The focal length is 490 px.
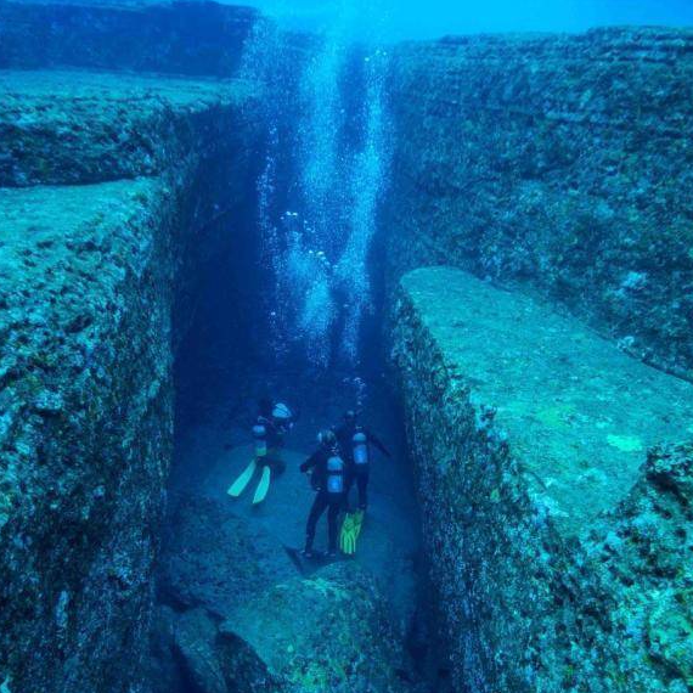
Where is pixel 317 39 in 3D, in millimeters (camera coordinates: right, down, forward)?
(-1256, -13338, 21305)

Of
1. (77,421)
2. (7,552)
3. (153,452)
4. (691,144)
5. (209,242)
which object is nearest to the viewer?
(7,552)

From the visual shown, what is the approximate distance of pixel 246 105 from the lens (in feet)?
44.0

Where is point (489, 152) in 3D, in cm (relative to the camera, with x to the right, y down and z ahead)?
(258, -352, 895)

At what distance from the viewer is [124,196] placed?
225 inches

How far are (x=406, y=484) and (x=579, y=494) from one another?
19.2ft

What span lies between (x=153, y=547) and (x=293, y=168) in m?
18.7

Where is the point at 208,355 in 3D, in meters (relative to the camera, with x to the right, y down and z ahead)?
(-3.55, 0.23, 12.50)

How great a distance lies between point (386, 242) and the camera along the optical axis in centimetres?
1391

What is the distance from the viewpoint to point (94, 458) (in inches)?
145

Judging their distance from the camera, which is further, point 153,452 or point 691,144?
point 691,144

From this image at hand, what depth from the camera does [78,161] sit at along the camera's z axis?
588cm

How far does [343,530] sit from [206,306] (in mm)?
7064

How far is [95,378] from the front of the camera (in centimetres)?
380

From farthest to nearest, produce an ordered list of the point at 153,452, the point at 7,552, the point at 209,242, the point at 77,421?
the point at 209,242 → the point at 153,452 → the point at 77,421 → the point at 7,552

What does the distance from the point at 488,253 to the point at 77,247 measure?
6620 millimetres

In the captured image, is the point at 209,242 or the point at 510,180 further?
the point at 209,242

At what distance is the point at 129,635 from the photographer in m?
4.23

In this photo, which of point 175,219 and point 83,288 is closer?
point 83,288

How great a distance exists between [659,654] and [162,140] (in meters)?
7.92

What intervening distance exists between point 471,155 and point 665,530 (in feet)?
27.4

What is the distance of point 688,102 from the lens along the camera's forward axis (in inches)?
236

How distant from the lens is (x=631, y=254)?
255 inches
